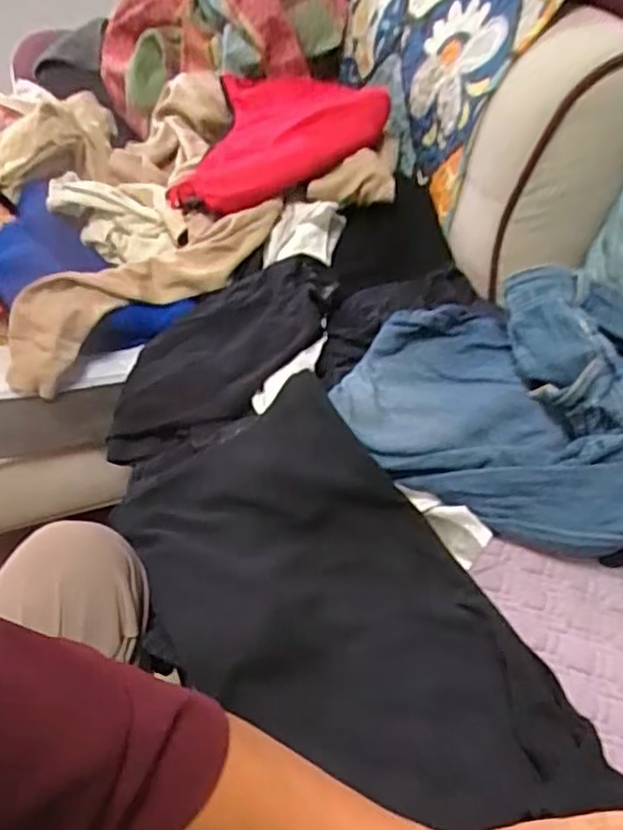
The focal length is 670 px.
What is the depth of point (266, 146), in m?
0.92
